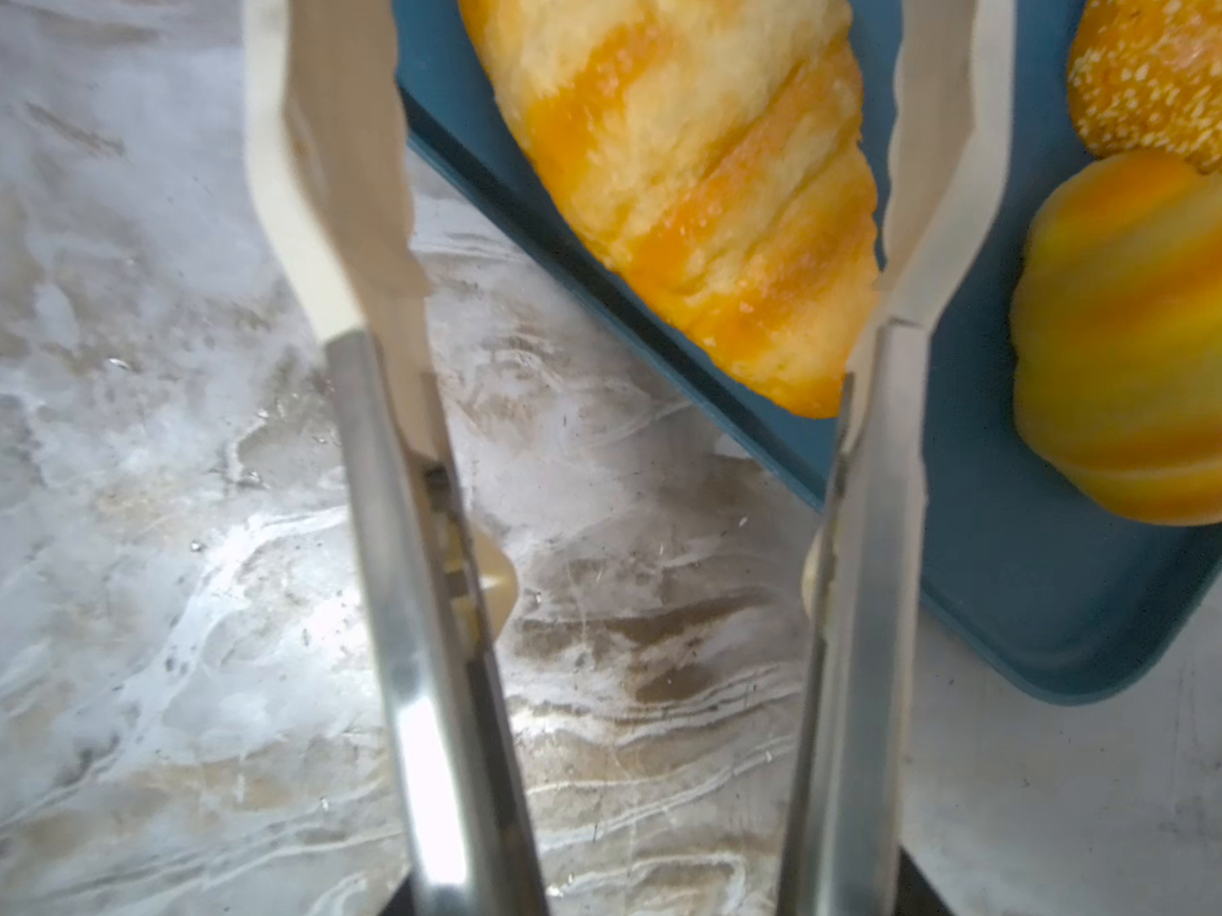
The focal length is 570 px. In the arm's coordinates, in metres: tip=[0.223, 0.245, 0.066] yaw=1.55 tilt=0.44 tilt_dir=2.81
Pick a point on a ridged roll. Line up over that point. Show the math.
Ridged roll: pixel (1188, 343)
Where the gripper would land: (627, 662)
Offset right in the image ≈ 0.113 m
Offset up in the image ≈ 0.072 m
Image right, in the arm's axes = (cos(yaw), sin(yaw)) = (cos(1.55), sin(1.55)) = (0.021, 1.000)
Image up, in the arm's axes = (-sin(yaw), cos(yaw)) = (-1.000, 0.021)
Move = offset right × image right + offset up × image up = 0.113 × (0.021, 1.000) + 0.072 × (-1.000, 0.021) = (-0.070, 0.115) m
Target = tip + move = (0.223, 0.245) + (-0.070, 0.115) = (0.153, 0.360) m
Distance to move = √((-0.070)² + 0.115²) = 0.135 m
Lined up before the move (within 0.02 m)? 0.135 ≥ 0.02, so no
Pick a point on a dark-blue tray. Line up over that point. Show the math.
Dark-blue tray: pixel (1005, 537)
Where the gripper would land: (627, 662)
Offset right in the image ≈ 0.106 m
Offset up in the image ≈ 0.028 m
Image right, in the arm's axes = (cos(yaw), sin(yaw)) = (cos(1.55), sin(1.55)) = (0.021, 1.000)
Image up, in the arm's axes = (-sin(yaw), cos(yaw)) = (-1.000, 0.021)
Move = offset right × image right + offset up × image up = 0.106 × (0.021, 1.000) + 0.028 × (-1.000, 0.021) = (-0.026, 0.107) m
Target = tip + move = (0.223, 0.245) + (-0.026, 0.107) = (0.197, 0.352) m
Distance to move = √((-0.026)² + 0.107²) = 0.110 m
Lined up before the move (within 0.02 m)? 0.110 ≥ 0.02, so no
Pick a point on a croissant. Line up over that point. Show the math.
Croissant: pixel (681, 159)
Where the gripper would land: (627, 662)
Offset right in the image ≈ 0.005 m
Offset up in the image ≈ 0.098 m
Image right, in the arm's axes = (cos(yaw), sin(yaw)) = (cos(1.55), sin(1.55)) = (0.021, 1.000)
Image up, in the arm's axes = (-sin(yaw), cos(yaw)) = (-1.000, 0.021)
Move = offset right × image right + offset up × image up = 0.005 × (0.021, 1.000) + 0.098 × (-1.000, 0.021) = (-0.098, 0.007) m
Target = tip + move = (0.223, 0.245) + (-0.098, 0.007) = (0.125, 0.252) m
Distance to move = √((-0.098)² + 0.007²) = 0.098 m
Lined up before the move (within 0.02 m)? 0.098 ≥ 0.02, so no
